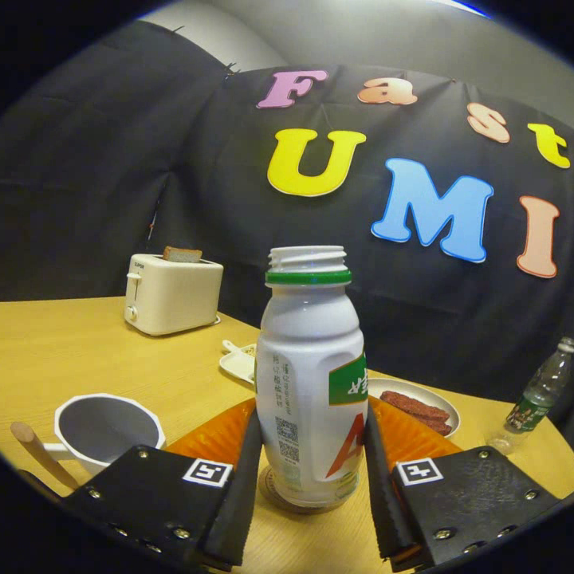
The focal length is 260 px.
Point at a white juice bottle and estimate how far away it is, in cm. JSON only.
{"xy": [308, 361], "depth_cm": 9.3}
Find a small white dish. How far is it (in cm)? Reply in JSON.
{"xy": [379, 385], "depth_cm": 42.0}
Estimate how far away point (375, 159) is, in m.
0.638
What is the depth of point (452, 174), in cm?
58.5
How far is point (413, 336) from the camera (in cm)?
66.0
